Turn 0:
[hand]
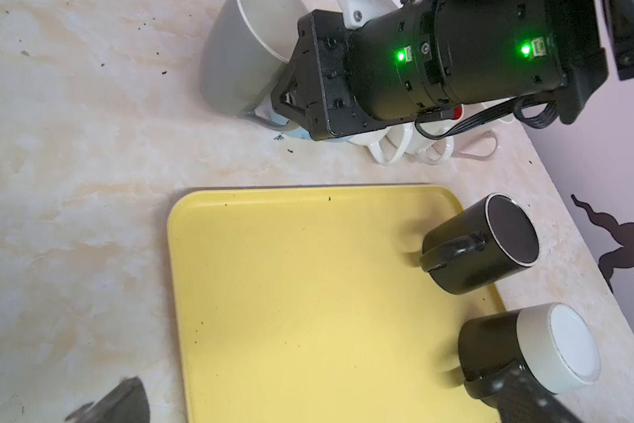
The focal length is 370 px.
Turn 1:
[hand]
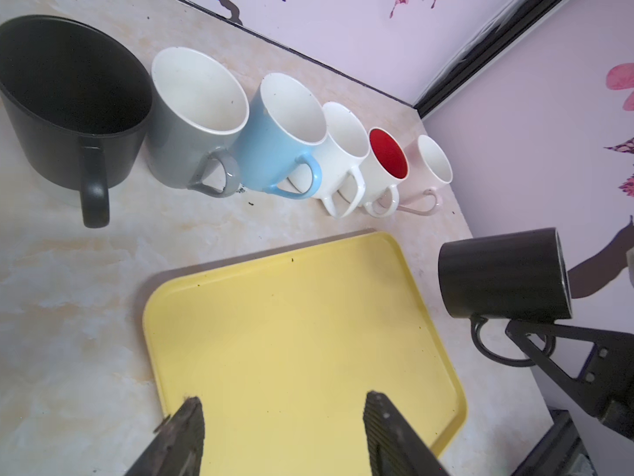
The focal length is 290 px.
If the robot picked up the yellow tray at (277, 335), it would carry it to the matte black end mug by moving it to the left in the frame.
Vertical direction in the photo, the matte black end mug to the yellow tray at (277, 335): down.
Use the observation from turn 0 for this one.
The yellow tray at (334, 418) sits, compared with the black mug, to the left in the photo.
